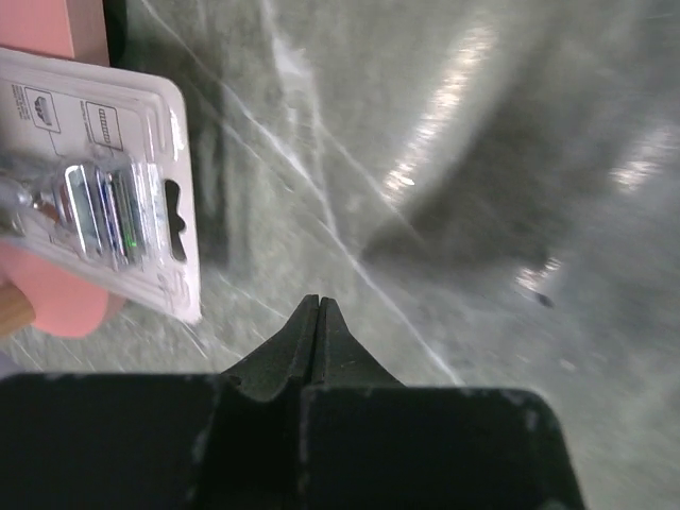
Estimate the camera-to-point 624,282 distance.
Approximately 13.1 cm.
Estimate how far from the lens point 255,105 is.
16.1 cm from the camera.
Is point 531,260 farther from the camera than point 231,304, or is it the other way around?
It would be point 231,304.
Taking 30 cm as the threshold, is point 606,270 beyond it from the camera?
No
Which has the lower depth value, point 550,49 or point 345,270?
It looks like point 550,49 is nearer.
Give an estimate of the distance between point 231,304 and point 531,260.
Best guess: 14.8 cm.
